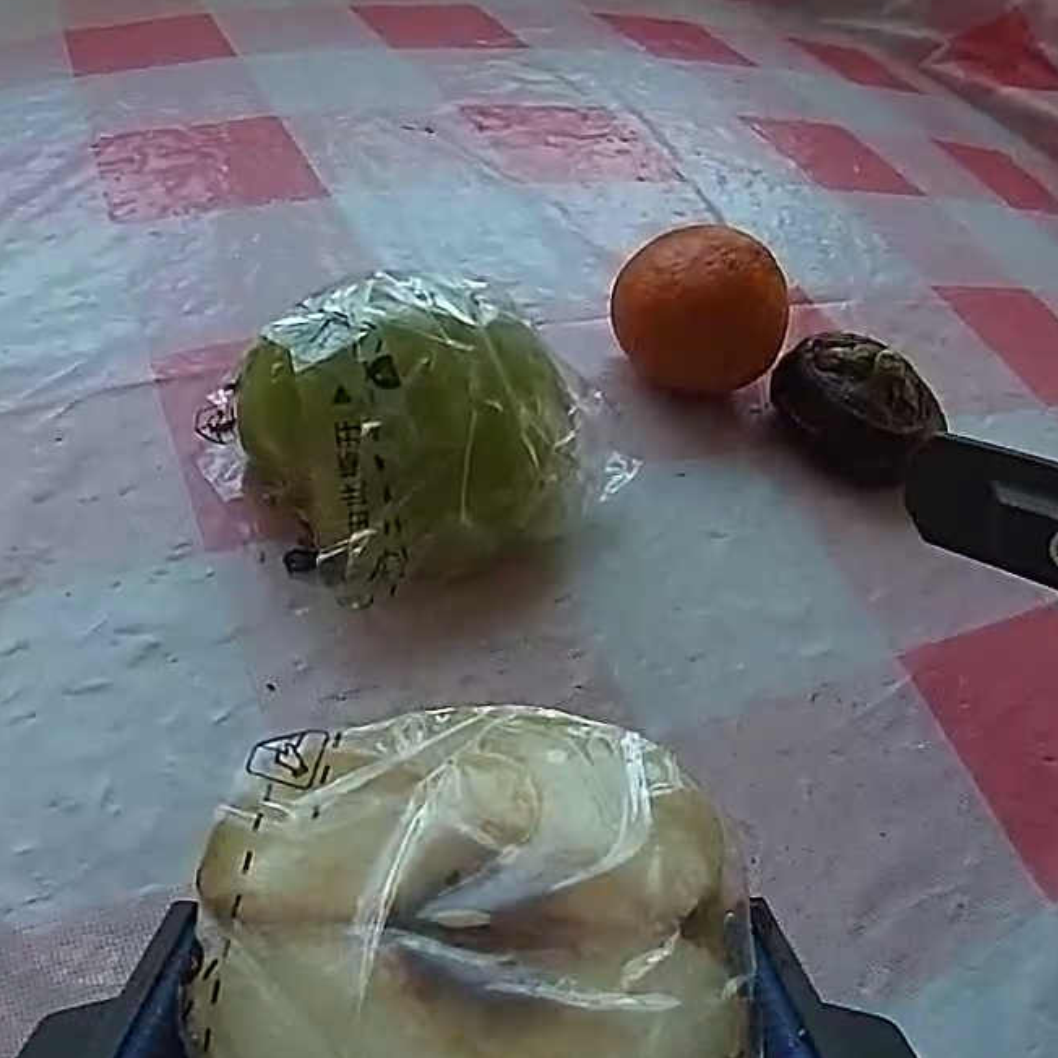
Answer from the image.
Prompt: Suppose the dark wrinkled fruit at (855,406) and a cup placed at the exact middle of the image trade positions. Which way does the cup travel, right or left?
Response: Right

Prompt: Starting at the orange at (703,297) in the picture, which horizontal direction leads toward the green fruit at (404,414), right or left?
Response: Left

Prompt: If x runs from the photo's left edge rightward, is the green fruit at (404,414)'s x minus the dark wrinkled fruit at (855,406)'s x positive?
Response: No

